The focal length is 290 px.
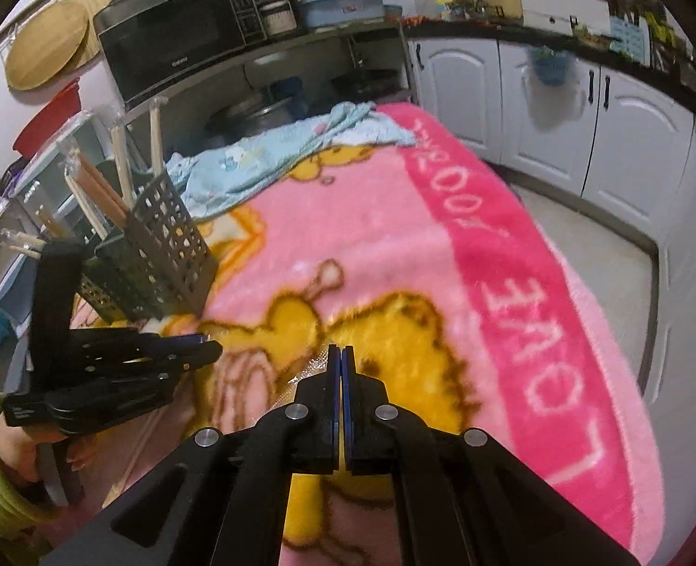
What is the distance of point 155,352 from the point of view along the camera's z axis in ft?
0.580

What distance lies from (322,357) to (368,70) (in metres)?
1.471

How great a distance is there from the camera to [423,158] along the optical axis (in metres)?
0.326

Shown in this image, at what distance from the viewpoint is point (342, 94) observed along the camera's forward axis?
110.2 cm

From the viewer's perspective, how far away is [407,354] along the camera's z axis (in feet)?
0.588

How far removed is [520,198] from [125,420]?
4.570 ft

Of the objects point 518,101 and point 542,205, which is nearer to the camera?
point 518,101

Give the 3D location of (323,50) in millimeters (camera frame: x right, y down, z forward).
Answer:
(-113, -1167, 1081)

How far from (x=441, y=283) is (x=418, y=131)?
30.2 cm

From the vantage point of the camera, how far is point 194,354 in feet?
0.615

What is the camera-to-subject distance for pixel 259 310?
22.7 cm

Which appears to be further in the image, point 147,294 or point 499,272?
point 147,294

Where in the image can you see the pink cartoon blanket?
(389,239)

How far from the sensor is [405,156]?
0.340 meters

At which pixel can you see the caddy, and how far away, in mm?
(170, 253), 207 mm

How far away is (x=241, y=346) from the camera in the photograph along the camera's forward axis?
0.690 feet

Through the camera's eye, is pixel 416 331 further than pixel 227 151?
No

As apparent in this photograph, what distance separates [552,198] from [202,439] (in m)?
1.406

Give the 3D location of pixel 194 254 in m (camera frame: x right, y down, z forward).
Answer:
(-0.146, -0.028, 0.244)
